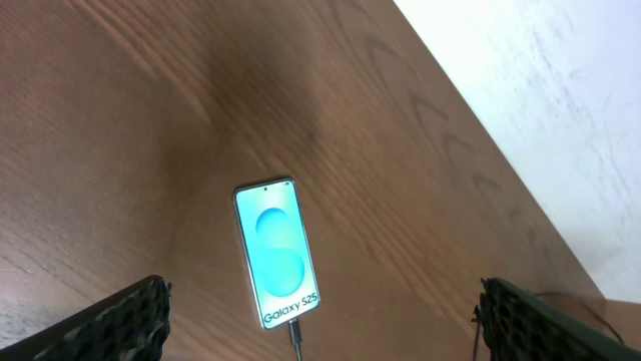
[request] Does point (545,96) fall at a range of less than 80 cm from the camera? (yes/no)
[reply] Yes.
[request] Camera distance of point (499,298)? [centimeters]
[reply] 8.6
[request] How far does point (379,196) lie from the point of view of this shot? [centimeters]
[reply] 44.4
[request] Tell me the distance from the viewpoint to point (547,165). [centimeters]
[reply] 62.8
[request] Need depth of point (87,144) from the camera. [centimeters]
[reply] 26.4
[request] What is the direct line distance between point (171,260) and point (499,298)? [centimeters]
[reply] 27.8
[request] distance from camera to point (543,31)? [centimeters]
[reply] 44.3
